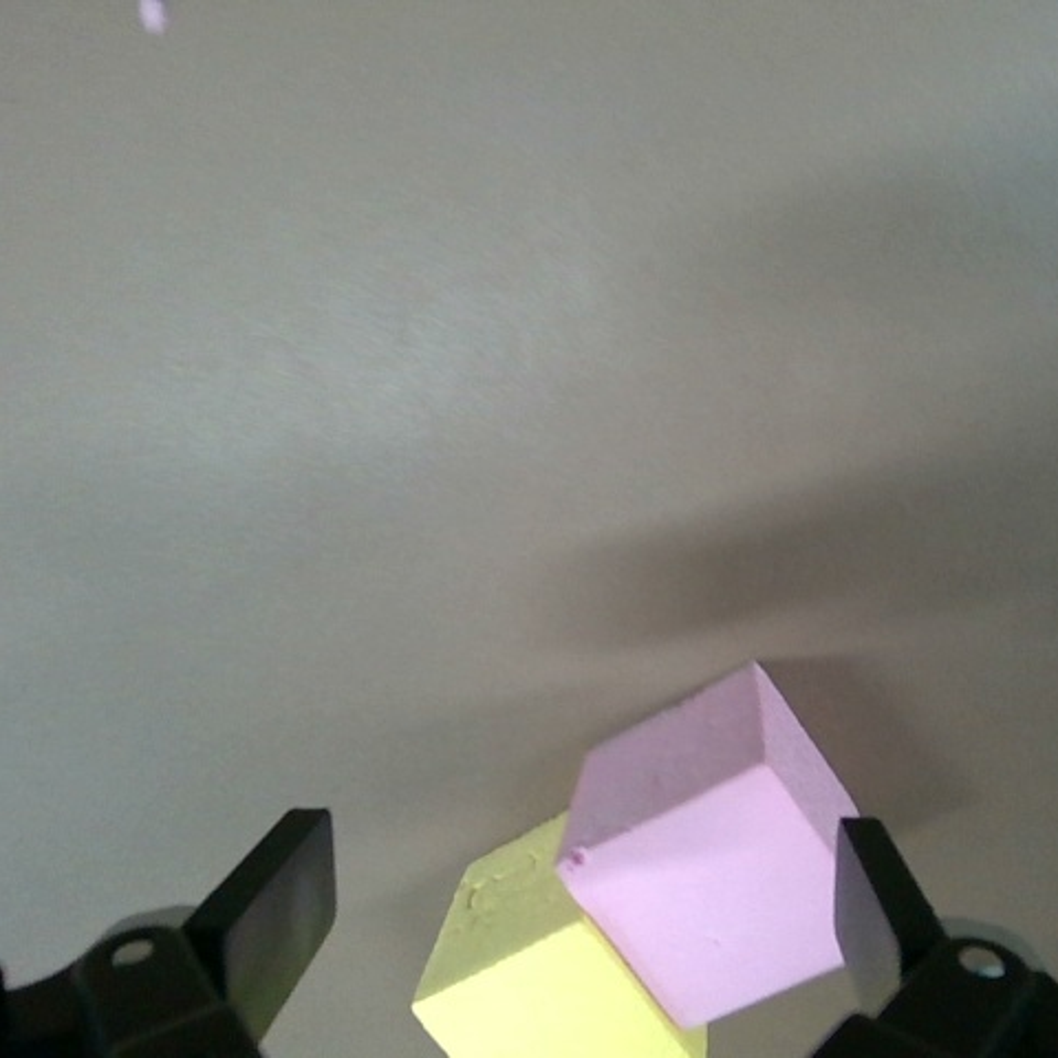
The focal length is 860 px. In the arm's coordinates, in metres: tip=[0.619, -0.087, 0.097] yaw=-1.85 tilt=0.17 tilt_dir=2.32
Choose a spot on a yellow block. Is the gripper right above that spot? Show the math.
Yellow block: at (523, 979)
Spot straight below the gripper: (634, 664)
Offset right in the picture ≈ -0.025 m
Offset up in the picture ≈ -0.064 m
Picture right, in the arm's axes = (cos(yaw), sin(yaw)) = (cos(-1.85), sin(-1.85)) = (-0.276, -0.961)
Picture up, in the arm's axes = (-sin(yaw), cos(yaw)) = (0.961, -0.276)
Move = offset right × picture right + offset up × picture up = -0.025 × (-0.276, -0.961) + (-0.064) × (0.961, -0.276) = (-0.055, 0.042) m
Goal = tip + move = (0.619, -0.087) + (-0.055, 0.042) = (0.564, -0.045) m
Distance to move = √((-0.055)² + 0.042²) = 0.069 m
Lined up (within 0.02 m)? 0.069 ≥ 0.02, so no
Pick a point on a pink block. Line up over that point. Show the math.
Pink block: at (708, 810)
Spot straight below the gripper: (634, 664)
Offset right in the picture ≈ 0.023 m
Offset up in the picture ≈ -0.014 m
Picture right, in the arm's axes = (cos(yaw), sin(yaw)) = (cos(-1.85), sin(-1.85)) = (-0.276, -0.961)
Picture up, in the arm's axes = (-sin(yaw), cos(yaw)) = (0.961, -0.276)
Move = offset right × picture right + offset up × picture up = 0.023 × (-0.276, -0.961) + (-0.014) × (0.961, -0.276) = (-0.020, -0.018) m
Goal = tip + move = (0.619, -0.087) + (-0.020, -0.018) = (0.599, -0.105) m
Distance to move = √((-0.020)² + (-0.018)²) = 0.027 m
Already lined up (within 0.02 m)? 0.027 ≥ 0.02, so no
